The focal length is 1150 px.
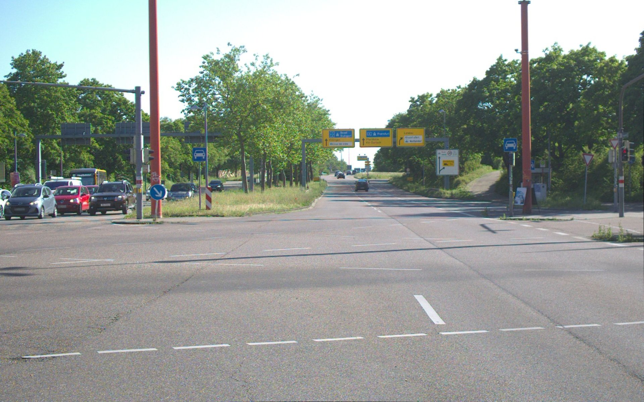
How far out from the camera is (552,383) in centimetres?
899

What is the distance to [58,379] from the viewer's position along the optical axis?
30.1 ft

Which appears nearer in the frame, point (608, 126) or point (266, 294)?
point (266, 294)

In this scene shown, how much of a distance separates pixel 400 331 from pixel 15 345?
389cm

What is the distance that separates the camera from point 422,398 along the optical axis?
836 centimetres

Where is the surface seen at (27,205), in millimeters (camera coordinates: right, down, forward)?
(-12796, 387, 50307)

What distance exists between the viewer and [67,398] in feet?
27.3

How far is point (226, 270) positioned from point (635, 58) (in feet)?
188

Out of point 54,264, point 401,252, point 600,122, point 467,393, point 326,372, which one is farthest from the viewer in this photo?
point 600,122

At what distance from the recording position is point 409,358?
10.4 m

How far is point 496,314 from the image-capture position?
44.6 feet

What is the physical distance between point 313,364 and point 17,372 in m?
2.48

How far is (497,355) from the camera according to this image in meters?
10.6

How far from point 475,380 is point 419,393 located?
708 mm

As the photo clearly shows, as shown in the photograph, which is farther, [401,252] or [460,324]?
[401,252]

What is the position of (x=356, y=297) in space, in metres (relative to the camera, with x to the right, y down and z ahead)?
(0.49, 1.34, 15.45)

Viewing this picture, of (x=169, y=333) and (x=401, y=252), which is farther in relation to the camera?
(x=401, y=252)

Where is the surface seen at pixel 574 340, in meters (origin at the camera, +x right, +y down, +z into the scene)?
(2.56, 1.44, 11.57)

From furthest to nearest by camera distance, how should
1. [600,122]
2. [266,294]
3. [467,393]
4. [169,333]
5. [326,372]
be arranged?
[600,122] → [266,294] → [169,333] → [326,372] → [467,393]

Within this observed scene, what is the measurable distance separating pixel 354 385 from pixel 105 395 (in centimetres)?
192

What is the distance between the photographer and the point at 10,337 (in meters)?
11.5

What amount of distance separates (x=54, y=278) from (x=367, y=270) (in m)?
5.31

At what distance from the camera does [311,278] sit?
18.2 metres
